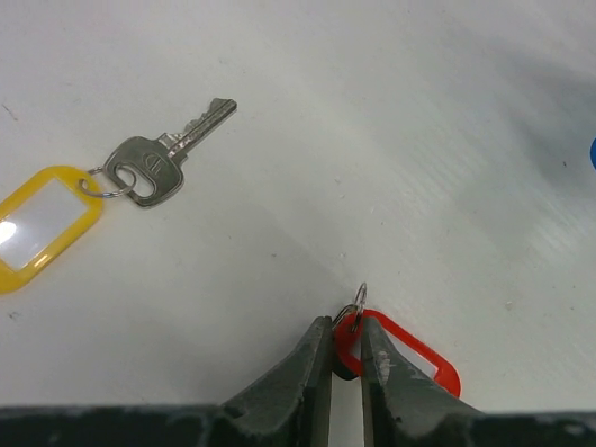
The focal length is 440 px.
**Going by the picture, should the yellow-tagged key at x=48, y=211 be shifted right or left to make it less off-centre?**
Right.

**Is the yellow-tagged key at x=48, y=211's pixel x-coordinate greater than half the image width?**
No.

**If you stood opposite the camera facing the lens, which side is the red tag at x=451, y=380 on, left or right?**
Left.

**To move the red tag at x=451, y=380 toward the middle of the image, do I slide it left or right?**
Left.

